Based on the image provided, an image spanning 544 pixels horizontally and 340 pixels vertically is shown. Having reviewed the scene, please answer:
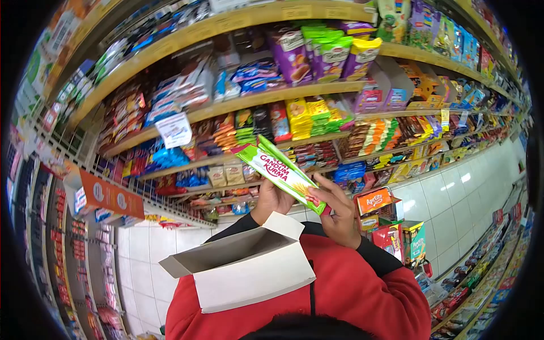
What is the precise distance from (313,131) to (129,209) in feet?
2.33

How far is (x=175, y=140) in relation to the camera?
1.355ft

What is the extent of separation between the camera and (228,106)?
40.0 centimetres

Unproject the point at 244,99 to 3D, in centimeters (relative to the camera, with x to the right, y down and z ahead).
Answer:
(-7.2, -16.1, 39.1)

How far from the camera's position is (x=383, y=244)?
0.55 m

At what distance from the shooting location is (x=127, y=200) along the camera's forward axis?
0.47 meters

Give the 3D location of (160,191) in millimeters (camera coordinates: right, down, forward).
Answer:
(-603, 128, 777)

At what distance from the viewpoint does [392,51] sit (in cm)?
27.2

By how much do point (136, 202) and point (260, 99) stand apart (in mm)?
602

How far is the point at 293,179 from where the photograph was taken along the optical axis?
298 millimetres

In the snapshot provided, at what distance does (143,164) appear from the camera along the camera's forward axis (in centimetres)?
58.6

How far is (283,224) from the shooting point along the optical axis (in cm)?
20.7

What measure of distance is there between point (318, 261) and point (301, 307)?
8.7 cm

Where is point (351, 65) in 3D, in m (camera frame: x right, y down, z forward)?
(0.169, -0.224, 0.307)

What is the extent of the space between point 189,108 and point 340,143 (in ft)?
1.92

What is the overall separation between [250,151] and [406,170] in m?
1.30

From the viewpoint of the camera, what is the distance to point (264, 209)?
0.32 meters
